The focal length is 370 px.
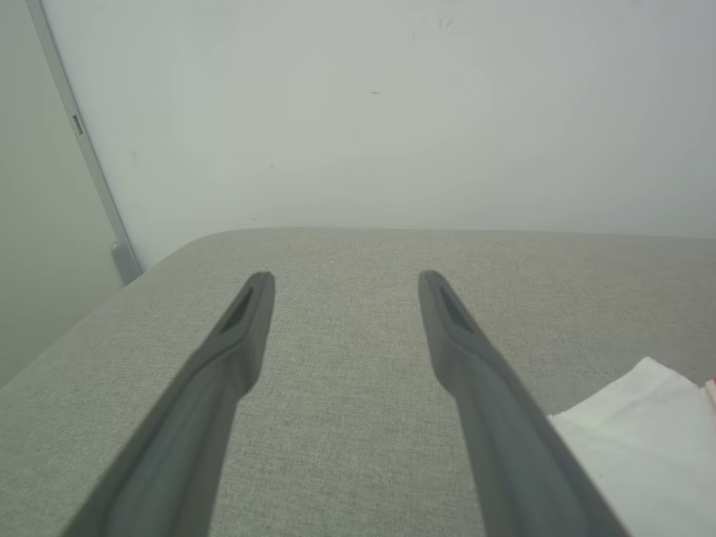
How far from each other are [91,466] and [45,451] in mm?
43

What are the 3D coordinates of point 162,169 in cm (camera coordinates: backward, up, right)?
(-74.9, 20.7, -41.1)

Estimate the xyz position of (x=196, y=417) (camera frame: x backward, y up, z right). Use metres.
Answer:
(-0.065, -0.026, -0.029)

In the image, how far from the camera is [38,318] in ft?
2.197

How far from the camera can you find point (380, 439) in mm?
227

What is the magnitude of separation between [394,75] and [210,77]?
1.075 ft

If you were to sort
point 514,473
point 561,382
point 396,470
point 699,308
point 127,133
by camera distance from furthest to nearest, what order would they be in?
point 127,133 > point 699,308 > point 561,382 > point 396,470 > point 514,473

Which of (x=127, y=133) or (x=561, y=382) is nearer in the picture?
(x=561, y=382)

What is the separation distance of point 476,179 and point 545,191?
0.388 feet

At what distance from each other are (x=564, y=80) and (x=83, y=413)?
699mm

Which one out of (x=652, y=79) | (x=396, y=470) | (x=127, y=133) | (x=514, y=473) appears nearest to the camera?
(x=514, y=473)

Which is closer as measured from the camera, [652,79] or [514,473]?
[514,473]

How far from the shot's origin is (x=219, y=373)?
0.073 meters

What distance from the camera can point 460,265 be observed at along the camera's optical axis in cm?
39.1

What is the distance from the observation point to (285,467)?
0.218 metres

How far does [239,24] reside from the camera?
57.8 centimetres

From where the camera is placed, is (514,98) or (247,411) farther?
(514,98)

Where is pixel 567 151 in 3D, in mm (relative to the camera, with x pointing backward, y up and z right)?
(-580, 191, 340)

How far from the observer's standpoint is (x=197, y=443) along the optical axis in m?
0.062

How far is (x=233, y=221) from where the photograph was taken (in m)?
0.779

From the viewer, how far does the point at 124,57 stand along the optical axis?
0.640 meters

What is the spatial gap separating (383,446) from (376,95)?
21.39 inches

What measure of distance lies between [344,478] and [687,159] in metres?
0.693
